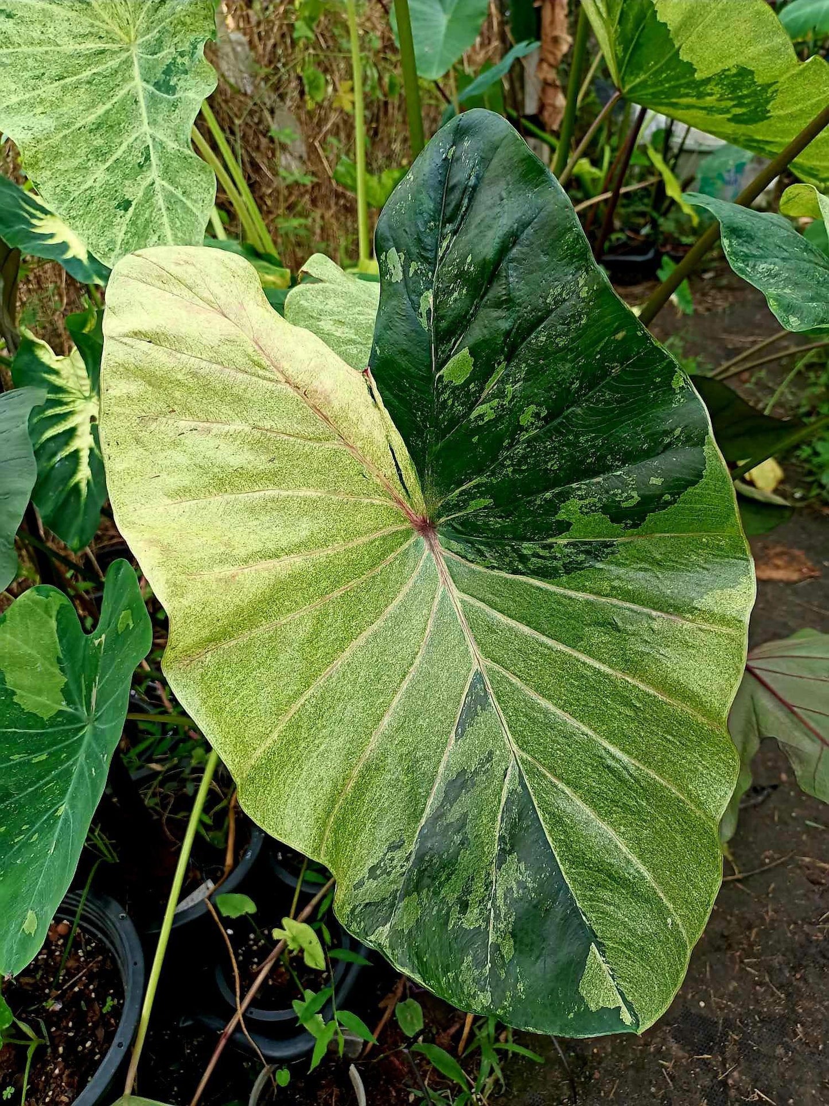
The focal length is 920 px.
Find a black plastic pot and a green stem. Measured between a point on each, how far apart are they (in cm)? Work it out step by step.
Black plastic pot: at (225, 886), depth: about 84.3 cm
Green stem: at (167, 918), depth: about 66.2 cm
Difference across the image: about 4.2 cm
Depth difference = 84.3 - 66.2 = 18.1 cm
Total distance = sqrt(difference across the image^2 + depth difference^2) = sqrt(4.2^2 + 18.1^2) = 18.6 cm
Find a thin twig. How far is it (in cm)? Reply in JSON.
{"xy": [757, 869], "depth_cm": 101.3}
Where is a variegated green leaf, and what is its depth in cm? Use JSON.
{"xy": [453, 589], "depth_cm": 52.9}
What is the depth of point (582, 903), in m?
0.47
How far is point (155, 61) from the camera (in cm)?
62.1
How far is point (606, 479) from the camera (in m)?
0.49
